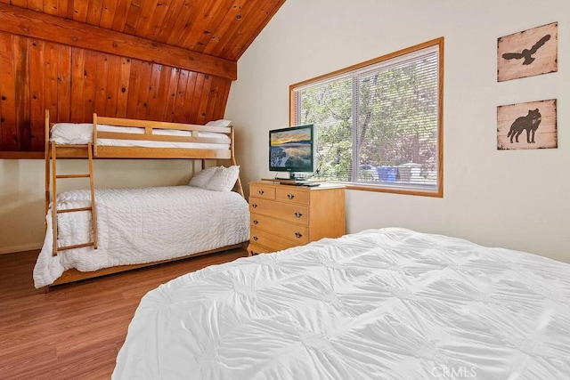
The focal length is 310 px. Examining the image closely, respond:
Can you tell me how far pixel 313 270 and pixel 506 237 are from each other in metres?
1.43

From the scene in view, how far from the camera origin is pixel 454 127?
209 cm

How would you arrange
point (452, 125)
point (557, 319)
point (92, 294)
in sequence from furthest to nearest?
point (92, 294)
point (452, 125)
point (557, 319)

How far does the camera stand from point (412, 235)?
169 cm

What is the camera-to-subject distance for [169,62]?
146 inches

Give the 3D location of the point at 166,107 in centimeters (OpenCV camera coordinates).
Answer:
(-157, -110, 414)

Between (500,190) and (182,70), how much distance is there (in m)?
3.65

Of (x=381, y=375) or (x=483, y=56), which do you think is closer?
(x=381, y=375)

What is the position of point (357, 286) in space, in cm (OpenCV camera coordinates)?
(24, 32, 104)

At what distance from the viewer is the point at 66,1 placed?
2.94m

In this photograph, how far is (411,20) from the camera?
2305 mm

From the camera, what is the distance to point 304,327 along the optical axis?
77 centimetres

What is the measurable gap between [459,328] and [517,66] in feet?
5.71

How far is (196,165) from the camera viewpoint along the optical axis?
4.81 metres

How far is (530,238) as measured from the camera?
1.79 metres

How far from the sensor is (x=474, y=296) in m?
0.96

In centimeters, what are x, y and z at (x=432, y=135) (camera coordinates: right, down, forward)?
(107, -40, 227)

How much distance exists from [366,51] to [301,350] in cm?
257

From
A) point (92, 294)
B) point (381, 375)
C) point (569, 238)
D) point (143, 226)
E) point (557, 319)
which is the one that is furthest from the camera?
point (143, 226)

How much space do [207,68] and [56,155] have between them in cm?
203

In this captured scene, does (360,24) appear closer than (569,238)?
No

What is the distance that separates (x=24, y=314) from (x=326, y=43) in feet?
10.8

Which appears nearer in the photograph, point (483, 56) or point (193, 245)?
point (483, 56)
